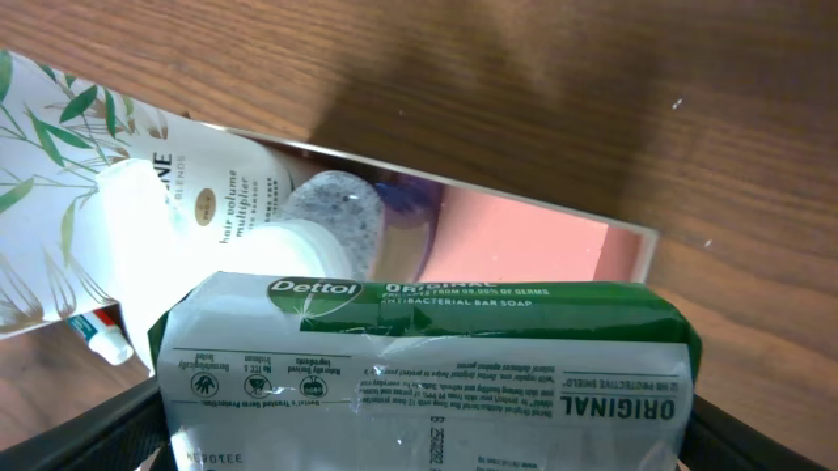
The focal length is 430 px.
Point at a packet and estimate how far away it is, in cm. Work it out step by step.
Position in the image: (327, 373)
Edge pixels: (157, 372), (695, 372)
Apparent size = 695 - 157 = 538 px
Physical size ≈ 8.5 cm
Depth = focal length · physical size / apparent size = 430 · 8.5 / 538 = 6.8 cm
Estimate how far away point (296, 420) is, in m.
0.069
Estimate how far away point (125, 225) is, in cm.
12.2
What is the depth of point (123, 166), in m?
0.119
